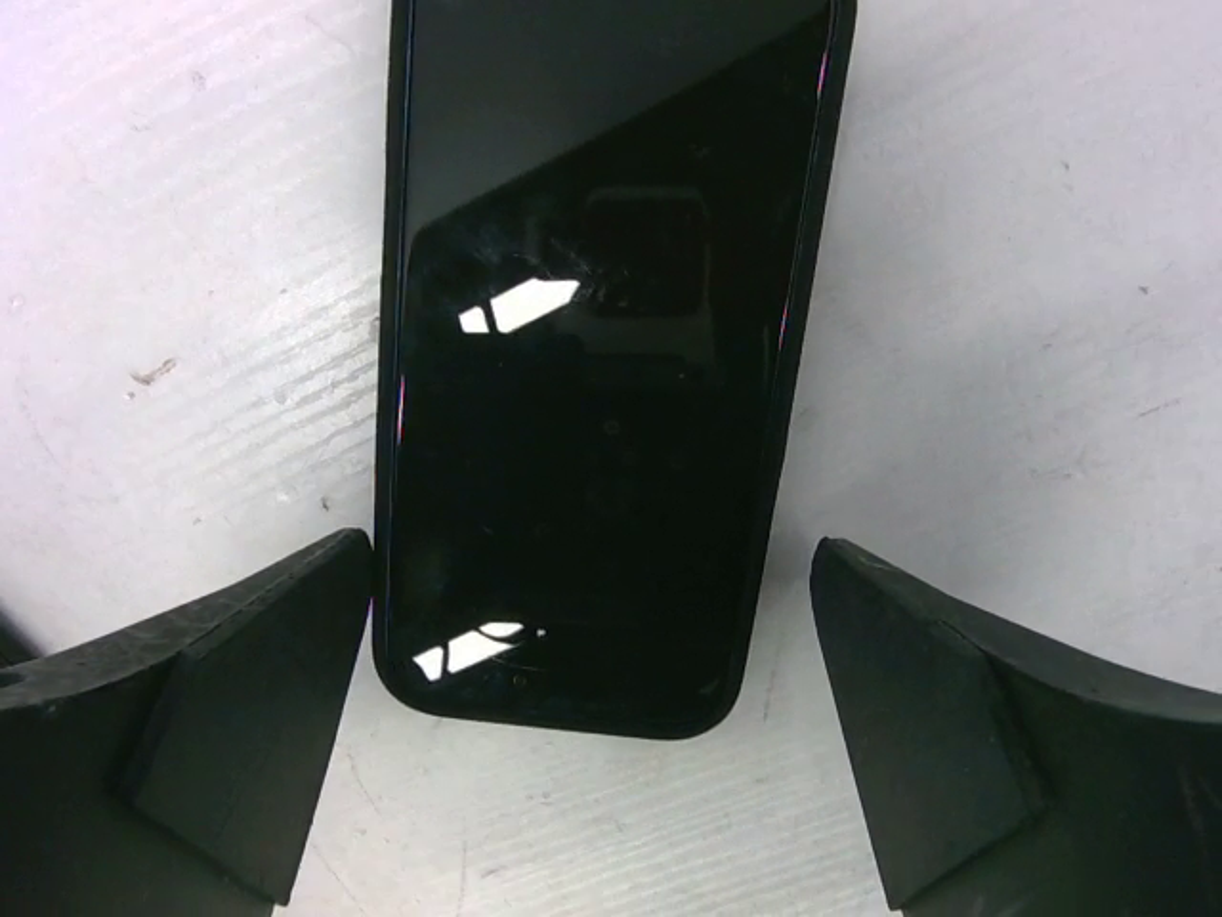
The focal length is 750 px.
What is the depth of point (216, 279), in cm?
14.4
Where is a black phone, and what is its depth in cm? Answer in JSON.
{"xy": [608, 167], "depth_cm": 13.0}
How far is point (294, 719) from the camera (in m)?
0.11
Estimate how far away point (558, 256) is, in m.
0.13
